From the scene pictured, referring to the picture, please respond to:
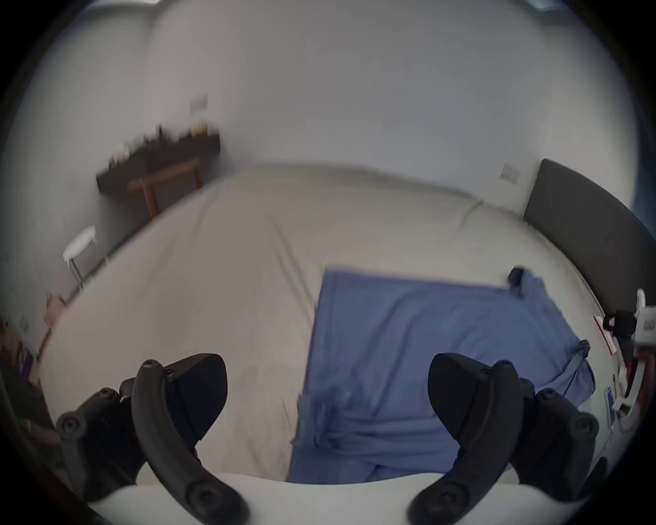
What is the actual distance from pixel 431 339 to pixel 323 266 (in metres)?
0.240

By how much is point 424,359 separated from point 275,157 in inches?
49.93

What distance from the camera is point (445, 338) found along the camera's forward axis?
0.867 feet

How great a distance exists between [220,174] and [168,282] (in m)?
1.218

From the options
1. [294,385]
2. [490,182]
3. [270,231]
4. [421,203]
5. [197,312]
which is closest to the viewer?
[294,385]

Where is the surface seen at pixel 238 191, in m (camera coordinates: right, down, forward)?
(-0.365, -0.293, 0.706)

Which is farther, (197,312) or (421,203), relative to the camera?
(421,203)

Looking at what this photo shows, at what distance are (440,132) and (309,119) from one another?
76.3 centimetres

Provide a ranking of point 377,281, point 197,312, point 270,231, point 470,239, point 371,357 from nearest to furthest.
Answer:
point 371,357
point 197,312
point 377,281
point 270,231
point 470,239

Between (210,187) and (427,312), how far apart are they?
971mm

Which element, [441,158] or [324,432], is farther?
[441,158]

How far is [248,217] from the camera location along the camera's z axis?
1.730 ft

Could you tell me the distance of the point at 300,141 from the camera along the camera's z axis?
100.8 cm

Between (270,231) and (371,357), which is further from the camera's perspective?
(270,231)

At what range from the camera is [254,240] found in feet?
1.442

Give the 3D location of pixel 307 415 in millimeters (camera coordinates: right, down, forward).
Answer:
(-24, 177, 180)

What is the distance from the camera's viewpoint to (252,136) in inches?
39.72

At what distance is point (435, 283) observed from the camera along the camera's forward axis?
364 millimetres

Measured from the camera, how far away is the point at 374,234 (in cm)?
49.4

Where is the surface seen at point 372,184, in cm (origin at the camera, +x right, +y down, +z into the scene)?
(21.3, -37.6, 86.1)

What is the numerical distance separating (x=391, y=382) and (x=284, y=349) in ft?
0.496

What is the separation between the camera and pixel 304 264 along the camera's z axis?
1.261 feet

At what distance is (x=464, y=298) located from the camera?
33.2 cm
